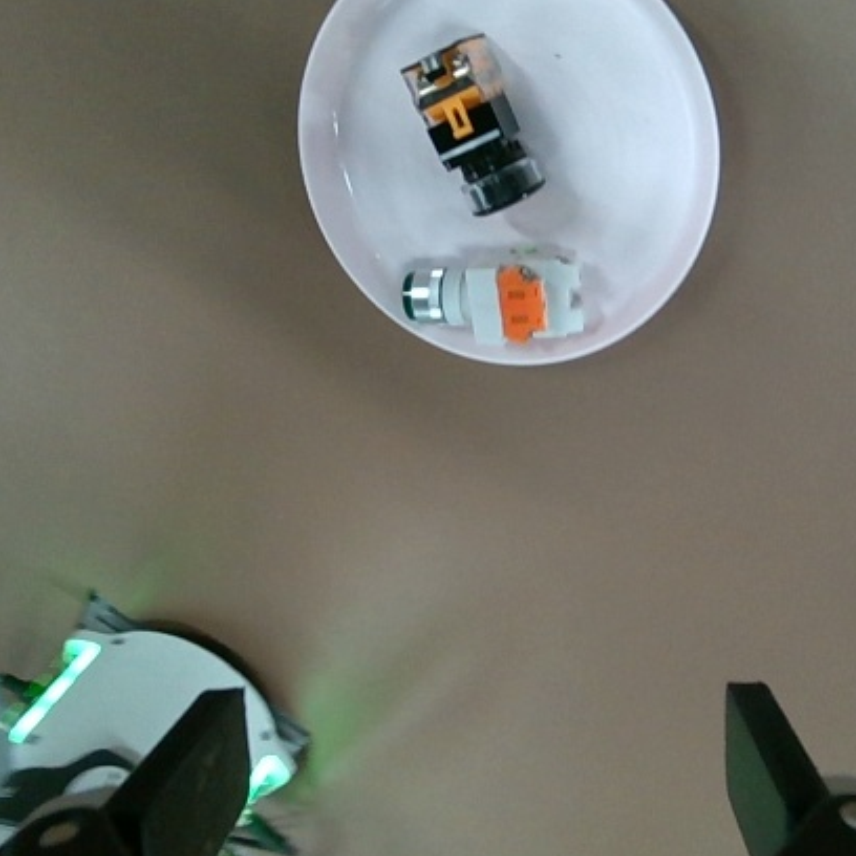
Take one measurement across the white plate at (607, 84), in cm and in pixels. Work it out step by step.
True size ≈ 18.1 cm
Opposite edges: (301, 142), (718, 142)
Apparent size = 718 - 301 = 417 px
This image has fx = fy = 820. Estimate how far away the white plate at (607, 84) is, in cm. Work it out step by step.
Depth = focal length × true size / apparent size = 820 × 18.1 / 417 = 35.6 cm
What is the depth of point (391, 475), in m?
0.458
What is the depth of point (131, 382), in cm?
47.3
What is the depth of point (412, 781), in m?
0.584
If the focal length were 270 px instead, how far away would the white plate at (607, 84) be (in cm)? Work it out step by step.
Depth = focal length × true size / apparent size = 270 × 18.1 / 417 = 11.7 cm
